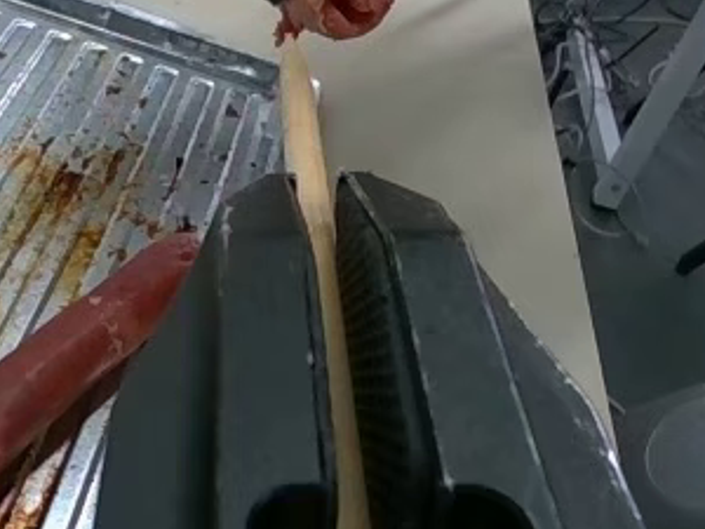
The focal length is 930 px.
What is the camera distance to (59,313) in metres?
0.20

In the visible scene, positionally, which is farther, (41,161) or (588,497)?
(41,161)

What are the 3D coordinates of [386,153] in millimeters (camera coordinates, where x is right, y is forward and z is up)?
(12, 323, 39)

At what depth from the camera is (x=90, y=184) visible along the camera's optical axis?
256mm

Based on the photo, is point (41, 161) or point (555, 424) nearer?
point (555, 424)

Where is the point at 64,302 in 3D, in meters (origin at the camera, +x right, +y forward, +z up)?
(-0.071, 0.224, -0.009)

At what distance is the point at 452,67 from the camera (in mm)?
381

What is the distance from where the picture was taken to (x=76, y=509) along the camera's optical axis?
18.6 cm

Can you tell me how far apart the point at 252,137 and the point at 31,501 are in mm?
143

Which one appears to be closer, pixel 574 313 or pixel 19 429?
pixel 19 429

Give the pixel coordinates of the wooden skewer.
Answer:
(311, 184)

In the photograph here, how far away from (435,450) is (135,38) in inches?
10.97

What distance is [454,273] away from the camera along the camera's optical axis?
75 millimetres

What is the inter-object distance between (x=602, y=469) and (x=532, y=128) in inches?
12.11

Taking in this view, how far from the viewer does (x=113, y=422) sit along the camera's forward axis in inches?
2.58

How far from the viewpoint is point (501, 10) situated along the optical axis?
43.6cm

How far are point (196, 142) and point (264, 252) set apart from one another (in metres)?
0.21

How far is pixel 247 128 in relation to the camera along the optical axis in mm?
296
